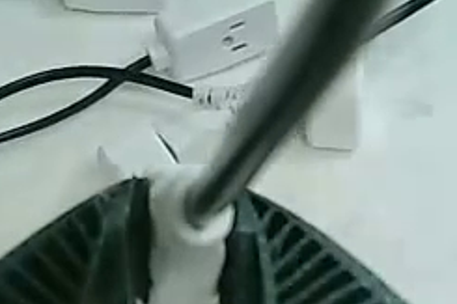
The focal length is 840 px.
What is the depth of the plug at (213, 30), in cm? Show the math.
Real size ≈ 5.4 cm
Edge pixels: (149, 52), (274, 10)
Size in the image = √((274 − 149)² + (52 − 10)²) = 132 px
Depth = focal length × real size / size in the image = 840 × 5.4 / 132 = 34.4 cm
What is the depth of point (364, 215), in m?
0.297
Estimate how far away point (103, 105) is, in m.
0.342
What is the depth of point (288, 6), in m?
0.390
